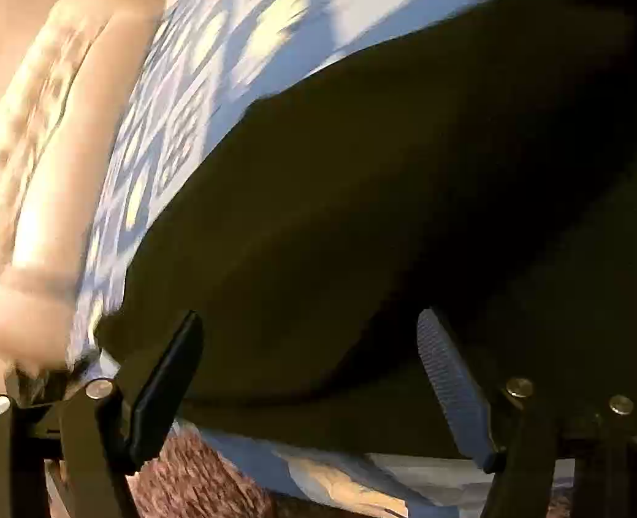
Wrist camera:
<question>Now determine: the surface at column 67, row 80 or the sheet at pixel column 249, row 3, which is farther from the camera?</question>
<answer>That would be the surface at column 67, row 80.</answer>
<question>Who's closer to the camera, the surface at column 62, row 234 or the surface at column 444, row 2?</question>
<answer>Pretty sure it's the surface at column 444, row 2.</answer>
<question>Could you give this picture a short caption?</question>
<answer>Dark cloth on blue patterned bedding</answer>
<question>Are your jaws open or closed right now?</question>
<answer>They are open, with a wide gap between them.</answer>
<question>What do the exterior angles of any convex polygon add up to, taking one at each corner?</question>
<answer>They always add up to 360 degrees.</answer>
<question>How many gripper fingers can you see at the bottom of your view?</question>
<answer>Two gripper fingers are visible.</answer>
